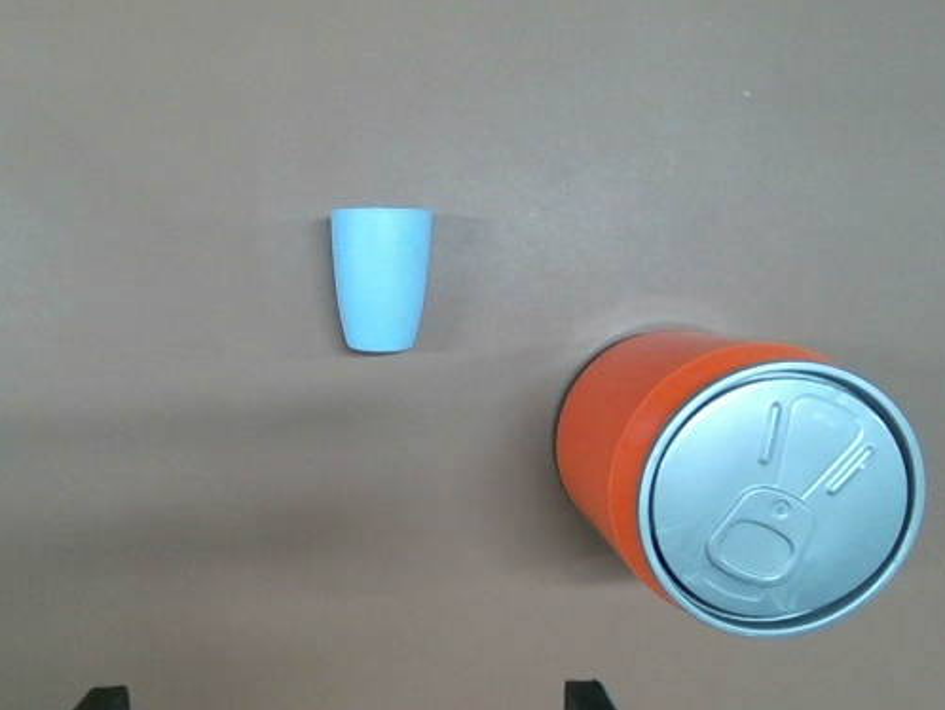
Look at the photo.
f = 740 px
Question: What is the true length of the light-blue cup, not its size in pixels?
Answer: That's around 107 millimeters.

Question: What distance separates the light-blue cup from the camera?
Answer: That's 524 millimeters.

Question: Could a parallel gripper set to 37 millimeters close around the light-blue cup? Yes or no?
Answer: no

